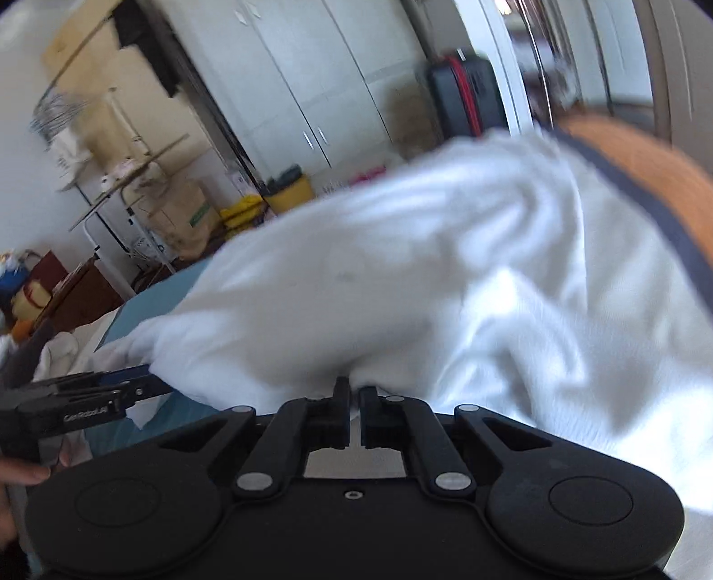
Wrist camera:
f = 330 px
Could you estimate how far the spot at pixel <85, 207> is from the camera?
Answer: about 1547 millimeters
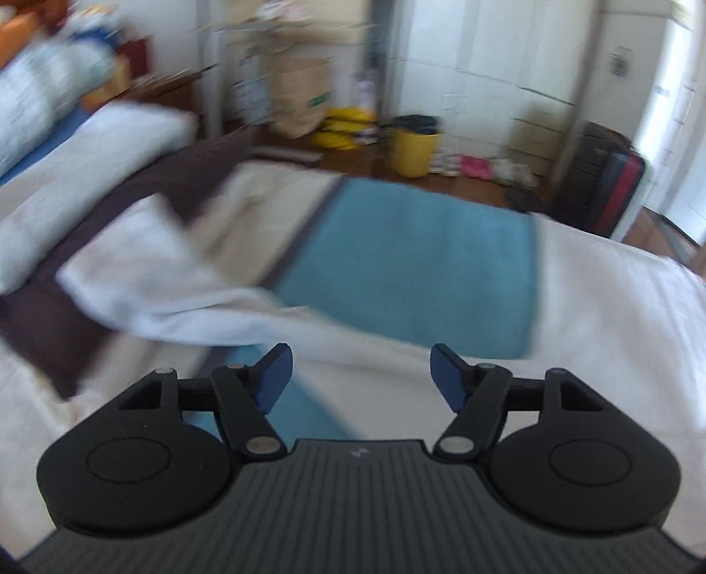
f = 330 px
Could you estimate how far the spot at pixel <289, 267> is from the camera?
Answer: about 409 millimeters
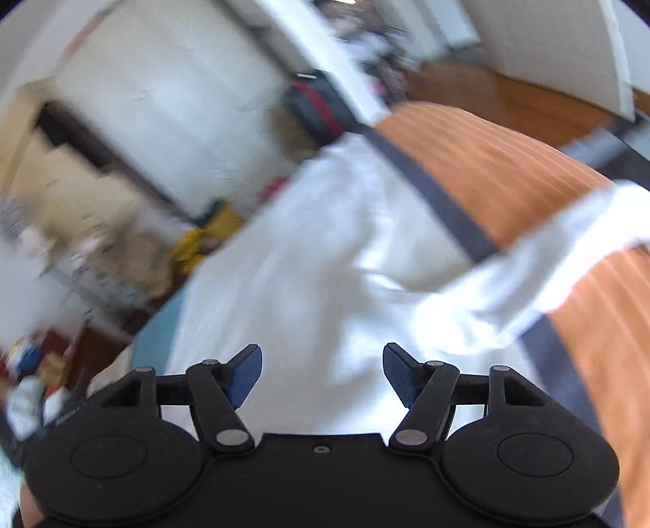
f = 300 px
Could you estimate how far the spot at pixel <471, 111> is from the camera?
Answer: about 1232 millimeters
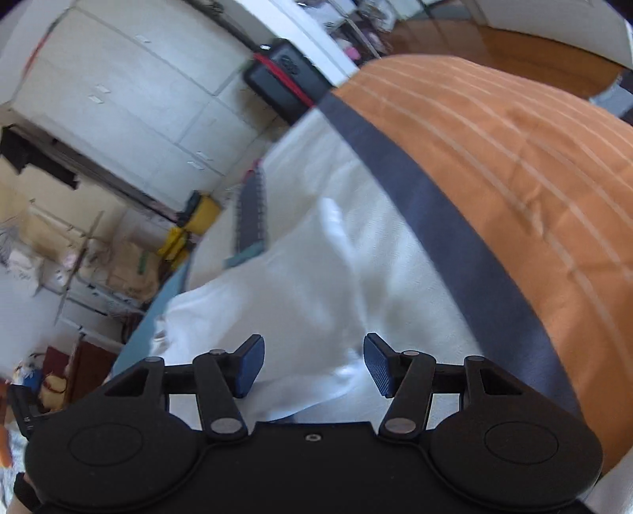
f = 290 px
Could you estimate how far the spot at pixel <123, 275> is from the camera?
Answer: about 1478 millimeters
